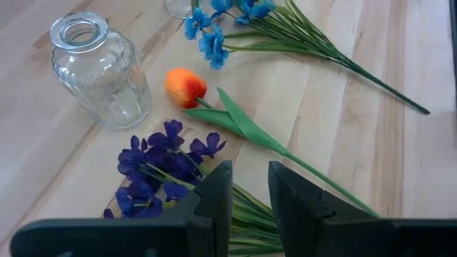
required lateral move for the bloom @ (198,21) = left
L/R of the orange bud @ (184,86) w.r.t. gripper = left
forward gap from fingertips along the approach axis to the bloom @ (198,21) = 7 inches
